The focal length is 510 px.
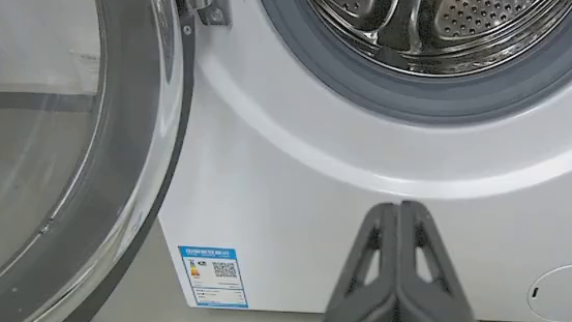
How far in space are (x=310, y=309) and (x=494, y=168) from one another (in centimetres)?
30.7

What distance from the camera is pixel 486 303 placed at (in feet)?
1.93

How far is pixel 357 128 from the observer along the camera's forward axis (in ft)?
1.68

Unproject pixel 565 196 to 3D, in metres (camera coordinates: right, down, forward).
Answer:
(0.285, 0.036, 0.475)

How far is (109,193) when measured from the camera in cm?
34.9

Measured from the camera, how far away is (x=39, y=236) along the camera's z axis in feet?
1.18

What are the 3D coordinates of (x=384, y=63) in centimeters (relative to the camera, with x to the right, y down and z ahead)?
(9.6, -9.7, 50.1)

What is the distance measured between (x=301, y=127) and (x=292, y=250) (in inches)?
6.17

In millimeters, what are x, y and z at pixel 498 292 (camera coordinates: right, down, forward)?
(254, 162, 574)

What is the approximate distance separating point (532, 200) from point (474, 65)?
6.07 inches

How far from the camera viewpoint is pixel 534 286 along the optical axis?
556 millimetres

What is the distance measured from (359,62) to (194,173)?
0.21 metres

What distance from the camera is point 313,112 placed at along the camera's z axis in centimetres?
51.3

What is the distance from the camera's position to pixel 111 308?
0.76m

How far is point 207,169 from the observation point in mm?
558

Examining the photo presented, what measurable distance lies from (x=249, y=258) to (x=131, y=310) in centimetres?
22.9

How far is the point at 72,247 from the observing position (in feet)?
1.11

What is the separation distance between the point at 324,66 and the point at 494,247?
0.903ft
